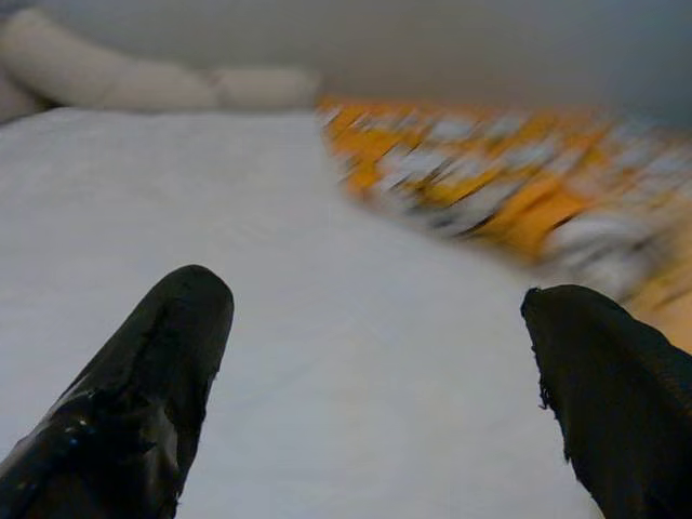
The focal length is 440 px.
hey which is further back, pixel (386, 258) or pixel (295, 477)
pixel (386, 258)

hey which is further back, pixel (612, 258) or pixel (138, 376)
pixel (612, 258)

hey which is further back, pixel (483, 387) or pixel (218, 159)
pixel (218, 159)

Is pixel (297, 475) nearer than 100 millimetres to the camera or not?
no

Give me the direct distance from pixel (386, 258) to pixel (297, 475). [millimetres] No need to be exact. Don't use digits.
two hundred ninety-four millimetres

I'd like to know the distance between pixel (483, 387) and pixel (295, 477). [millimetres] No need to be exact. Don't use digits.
one hundred sixty-eight millimetres

